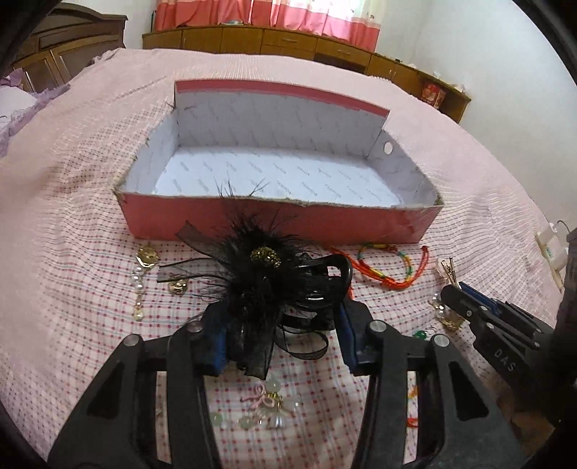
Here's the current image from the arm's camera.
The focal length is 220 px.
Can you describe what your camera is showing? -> My black gripper is at a black feathery accessory in front of an open red box with a white inside, with jewellery and colourful cords scattered on a pale pink bedcover.
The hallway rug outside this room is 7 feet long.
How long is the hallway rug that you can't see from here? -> 7 feet
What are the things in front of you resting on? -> They are on a bed with a pale pink, patterned cover.
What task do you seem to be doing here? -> Putting accessories into a box
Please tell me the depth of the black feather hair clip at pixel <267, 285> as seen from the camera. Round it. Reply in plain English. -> Looks like 10cm.
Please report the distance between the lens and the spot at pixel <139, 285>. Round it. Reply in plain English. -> Roughly 12cm from the viewpoint.
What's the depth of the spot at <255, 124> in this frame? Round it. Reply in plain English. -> Estimated at 23cm.
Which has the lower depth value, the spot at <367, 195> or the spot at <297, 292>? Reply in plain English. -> The spot at <297, 292>, I think.
